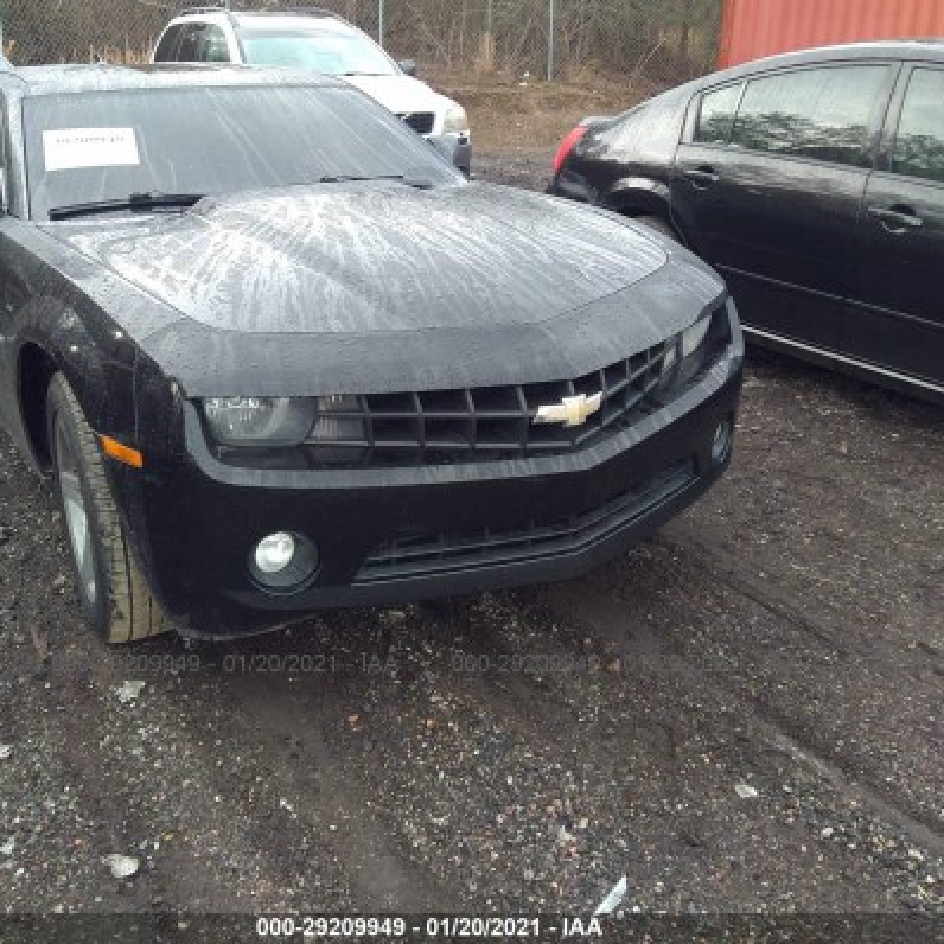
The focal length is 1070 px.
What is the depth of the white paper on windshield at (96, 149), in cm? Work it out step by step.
Edges: (42, 152), (138, 145)
Real size ≈ 32.8 cm
Apparent size = √((138 - 42)² + (152 - 145)²) = 96 px
Depth = focal length × real size / apparent size = 1070 × 32.8 / 96 = 365.6 cm
